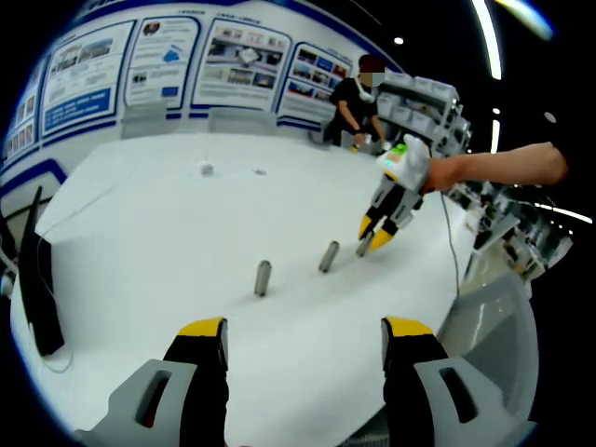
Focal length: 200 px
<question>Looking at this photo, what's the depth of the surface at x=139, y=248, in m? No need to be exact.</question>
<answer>0.23 m.</answer>
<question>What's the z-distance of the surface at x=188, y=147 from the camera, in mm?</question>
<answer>643 mm.</answer>
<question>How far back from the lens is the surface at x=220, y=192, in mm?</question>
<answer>424 mm.</answer>
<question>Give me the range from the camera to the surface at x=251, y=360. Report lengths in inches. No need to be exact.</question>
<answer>7 in.</answer>
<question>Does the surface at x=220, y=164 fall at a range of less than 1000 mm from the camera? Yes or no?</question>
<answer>Yes.</answer>
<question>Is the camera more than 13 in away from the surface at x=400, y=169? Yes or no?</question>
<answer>No.</answer>
